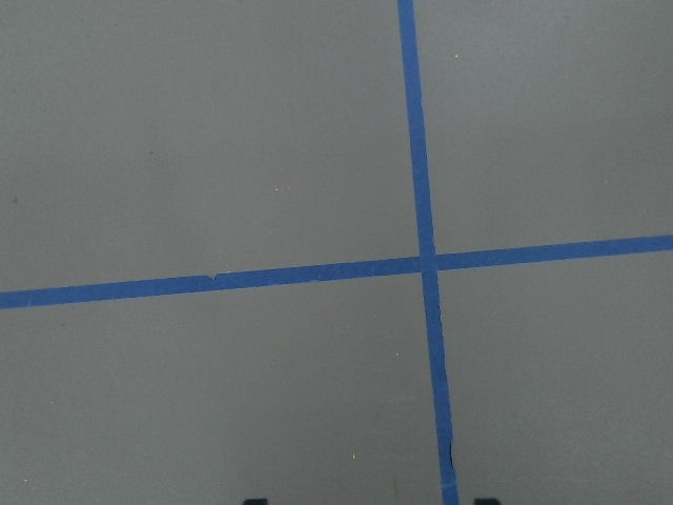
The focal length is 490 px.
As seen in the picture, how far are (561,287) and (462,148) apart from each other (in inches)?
4.28

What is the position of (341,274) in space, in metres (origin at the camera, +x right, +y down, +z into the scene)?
(0.003, 0.012, 0.305)

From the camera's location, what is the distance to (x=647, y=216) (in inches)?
12.41

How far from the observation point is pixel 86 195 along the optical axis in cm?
29.8

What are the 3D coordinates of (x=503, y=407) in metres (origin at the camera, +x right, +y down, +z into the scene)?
(0.105, 0.097, 0.308)

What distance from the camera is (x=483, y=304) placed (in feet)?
1.01

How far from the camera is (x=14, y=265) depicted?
0.966 feet

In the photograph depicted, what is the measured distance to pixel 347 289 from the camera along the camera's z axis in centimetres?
30.5

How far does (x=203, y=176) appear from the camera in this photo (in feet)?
0.99

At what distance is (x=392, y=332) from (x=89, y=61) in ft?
0.82

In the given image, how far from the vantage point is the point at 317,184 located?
0.30 m

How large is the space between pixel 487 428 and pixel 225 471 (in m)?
0.17

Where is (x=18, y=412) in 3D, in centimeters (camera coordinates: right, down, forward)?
(-19.2, 9.5, 29.3)

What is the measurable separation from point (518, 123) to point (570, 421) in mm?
193

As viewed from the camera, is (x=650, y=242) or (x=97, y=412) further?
(x=650, y=242)

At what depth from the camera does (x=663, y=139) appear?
31.7 cm

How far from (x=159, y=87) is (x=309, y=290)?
0.16 metres

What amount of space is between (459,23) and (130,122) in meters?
0.22

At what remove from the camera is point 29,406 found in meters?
0.29
